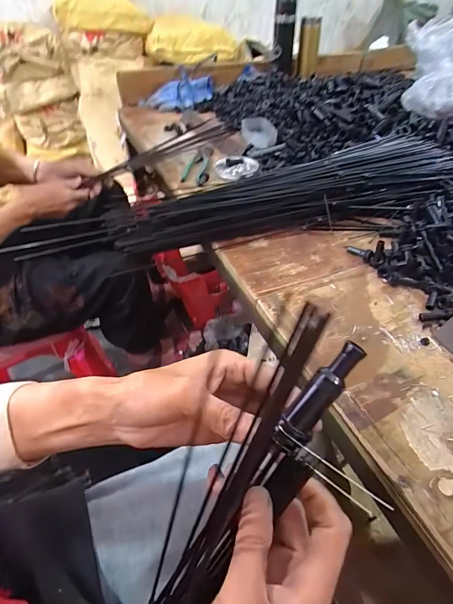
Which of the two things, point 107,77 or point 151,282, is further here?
point 107,77

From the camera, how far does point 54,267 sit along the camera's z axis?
75.9cm

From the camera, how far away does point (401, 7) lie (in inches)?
85.84

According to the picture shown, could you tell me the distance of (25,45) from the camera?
67.90 inches

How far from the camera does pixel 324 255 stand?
532mm

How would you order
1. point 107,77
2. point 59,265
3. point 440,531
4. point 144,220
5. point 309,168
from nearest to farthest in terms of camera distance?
point 440,531 < point 144,220 < point 309,168 < point 59,265 < point 107,77

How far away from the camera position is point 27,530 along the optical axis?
35.8 centimetres

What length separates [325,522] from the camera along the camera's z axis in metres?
0.204

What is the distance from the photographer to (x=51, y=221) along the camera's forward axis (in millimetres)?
729

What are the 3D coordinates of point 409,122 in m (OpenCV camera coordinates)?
(0.392, -0.381, 0.763)

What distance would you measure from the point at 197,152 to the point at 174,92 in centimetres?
38.9

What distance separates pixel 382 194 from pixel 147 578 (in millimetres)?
613

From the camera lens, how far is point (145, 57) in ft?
6.103

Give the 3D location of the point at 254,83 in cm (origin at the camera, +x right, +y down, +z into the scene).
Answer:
(8.2, -61.7, 103.3)

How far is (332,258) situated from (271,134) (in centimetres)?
43.8

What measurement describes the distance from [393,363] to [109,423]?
297mm

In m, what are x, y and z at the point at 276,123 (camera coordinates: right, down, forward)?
(0.121, -0.424, 0.865)

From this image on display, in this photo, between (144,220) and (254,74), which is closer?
(144,220)

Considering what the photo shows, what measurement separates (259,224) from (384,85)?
675mm

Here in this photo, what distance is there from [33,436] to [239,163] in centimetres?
64.2

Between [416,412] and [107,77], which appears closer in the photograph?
[416,412]

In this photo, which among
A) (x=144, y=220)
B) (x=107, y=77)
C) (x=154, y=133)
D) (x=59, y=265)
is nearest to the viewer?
(x=144, y=220)

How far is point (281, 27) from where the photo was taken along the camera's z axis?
104.8 centimetres
